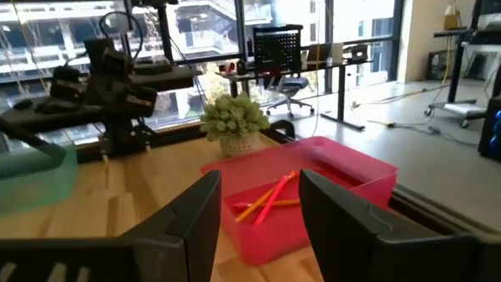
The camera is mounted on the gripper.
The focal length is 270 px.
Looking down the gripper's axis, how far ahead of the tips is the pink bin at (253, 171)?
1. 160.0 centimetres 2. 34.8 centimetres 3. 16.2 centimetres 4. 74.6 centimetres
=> 2
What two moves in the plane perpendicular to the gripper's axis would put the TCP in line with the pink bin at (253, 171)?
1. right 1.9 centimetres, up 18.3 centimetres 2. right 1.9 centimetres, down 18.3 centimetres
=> 2
